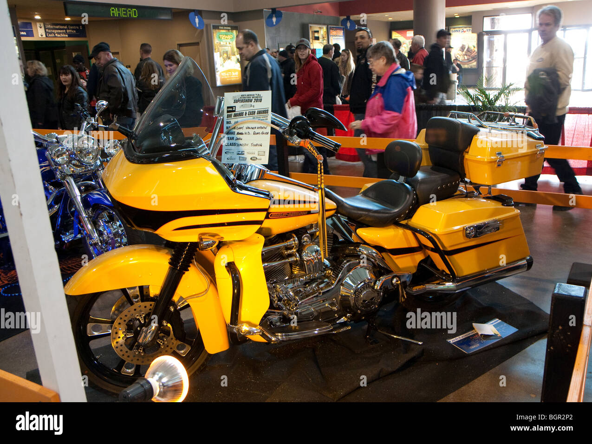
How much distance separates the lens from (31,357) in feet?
9.96

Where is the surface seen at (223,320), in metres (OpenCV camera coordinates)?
(-0.37, 0.51, 2.55)

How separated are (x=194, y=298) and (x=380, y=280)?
1.05 m

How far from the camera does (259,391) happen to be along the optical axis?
2581 millimetres

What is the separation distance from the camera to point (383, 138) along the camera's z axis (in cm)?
449

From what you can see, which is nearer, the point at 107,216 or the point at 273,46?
the point at 107,216

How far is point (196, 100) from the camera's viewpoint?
2.54m

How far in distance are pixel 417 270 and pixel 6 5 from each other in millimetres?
2684

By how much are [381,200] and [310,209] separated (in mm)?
637

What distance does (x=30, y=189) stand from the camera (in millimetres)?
996

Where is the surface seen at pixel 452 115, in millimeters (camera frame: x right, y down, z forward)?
(1263, -863, 4008)

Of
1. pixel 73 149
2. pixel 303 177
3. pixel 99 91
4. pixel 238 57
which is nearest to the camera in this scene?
pixel 73 149

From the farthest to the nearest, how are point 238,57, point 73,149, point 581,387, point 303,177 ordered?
point 238,57 > point 303,177 > point 73,149 > point 581,387

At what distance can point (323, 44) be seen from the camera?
1546cm

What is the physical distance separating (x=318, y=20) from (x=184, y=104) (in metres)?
13.9

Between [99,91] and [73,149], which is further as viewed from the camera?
[99,91]

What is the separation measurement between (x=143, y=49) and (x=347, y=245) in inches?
238

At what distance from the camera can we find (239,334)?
2.45 metres

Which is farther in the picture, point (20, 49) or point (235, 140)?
point (20, 49)

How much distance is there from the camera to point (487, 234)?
3082 millimetres

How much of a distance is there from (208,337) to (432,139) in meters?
2.00

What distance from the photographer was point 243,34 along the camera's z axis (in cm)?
486

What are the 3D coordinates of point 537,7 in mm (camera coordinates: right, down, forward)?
(8069, -7163, 16527)
